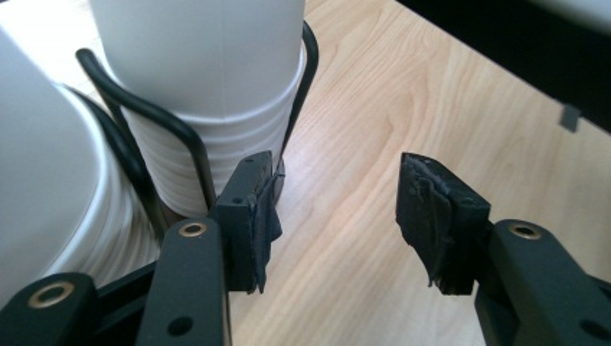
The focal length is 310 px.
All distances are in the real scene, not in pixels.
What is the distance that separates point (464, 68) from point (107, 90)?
406 millimetres

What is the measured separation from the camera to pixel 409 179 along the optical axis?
99 millimetres

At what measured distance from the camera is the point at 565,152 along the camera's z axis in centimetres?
35.6

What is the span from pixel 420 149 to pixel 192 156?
0.791 feet

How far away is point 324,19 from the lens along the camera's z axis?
385 mm

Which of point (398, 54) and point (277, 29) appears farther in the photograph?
point (398, 54)

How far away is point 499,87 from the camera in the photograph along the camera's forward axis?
0.39m

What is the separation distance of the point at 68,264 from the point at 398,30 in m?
0.43

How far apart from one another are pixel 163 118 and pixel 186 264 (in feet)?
0.24

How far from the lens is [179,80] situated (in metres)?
0.11

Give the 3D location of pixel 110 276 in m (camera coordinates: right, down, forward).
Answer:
(-0.064, 0.035, 0.103)

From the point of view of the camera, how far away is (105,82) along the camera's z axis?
0.12 meters

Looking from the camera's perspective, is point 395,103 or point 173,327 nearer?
point 173,327

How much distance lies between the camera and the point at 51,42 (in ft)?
0.92

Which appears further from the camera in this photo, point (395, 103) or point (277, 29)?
point (395, 103)

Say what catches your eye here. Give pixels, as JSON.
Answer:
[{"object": "black wire holder", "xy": [154, 126]}]

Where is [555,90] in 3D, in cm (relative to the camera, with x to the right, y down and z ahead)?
(34.7, -11.4, 42.7)

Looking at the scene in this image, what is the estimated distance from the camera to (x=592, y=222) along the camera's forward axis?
311 mm
